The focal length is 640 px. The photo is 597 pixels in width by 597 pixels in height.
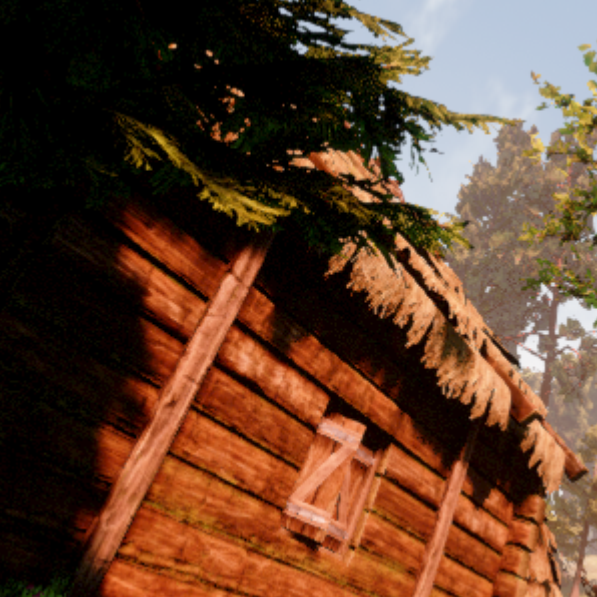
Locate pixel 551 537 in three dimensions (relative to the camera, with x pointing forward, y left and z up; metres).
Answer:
(10.99, -4.56, -4.31)

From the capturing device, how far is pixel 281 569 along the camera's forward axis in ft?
18.4

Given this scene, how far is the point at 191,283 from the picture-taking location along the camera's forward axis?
4.94 metres

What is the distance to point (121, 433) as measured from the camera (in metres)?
4.60

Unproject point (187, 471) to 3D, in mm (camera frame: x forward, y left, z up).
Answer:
(4952, 792, -1292)

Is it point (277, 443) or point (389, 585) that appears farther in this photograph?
point (389, 585)

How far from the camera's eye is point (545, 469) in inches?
333

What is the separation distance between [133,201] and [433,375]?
159 inches

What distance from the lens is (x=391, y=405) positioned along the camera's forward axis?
260 inches

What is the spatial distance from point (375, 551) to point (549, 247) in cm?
6996

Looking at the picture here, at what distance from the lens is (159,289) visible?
476cm

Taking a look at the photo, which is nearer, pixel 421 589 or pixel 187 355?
pixel 187 355

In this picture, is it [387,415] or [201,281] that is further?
[387,415]

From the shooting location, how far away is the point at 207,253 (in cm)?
503

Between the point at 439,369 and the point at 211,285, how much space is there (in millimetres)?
2810

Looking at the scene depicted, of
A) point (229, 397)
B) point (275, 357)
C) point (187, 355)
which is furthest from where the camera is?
point (275, 357)

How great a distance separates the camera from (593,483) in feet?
188

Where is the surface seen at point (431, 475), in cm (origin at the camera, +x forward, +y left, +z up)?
(719, -155, -203)

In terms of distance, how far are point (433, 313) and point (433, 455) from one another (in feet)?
5.84

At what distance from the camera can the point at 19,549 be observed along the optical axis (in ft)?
13.6

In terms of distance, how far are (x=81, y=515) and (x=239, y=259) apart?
6.84ft

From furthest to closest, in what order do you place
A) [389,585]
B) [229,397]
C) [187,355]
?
[389,585] > [229,397] > [187,355]

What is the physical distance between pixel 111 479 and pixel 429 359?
3340mm
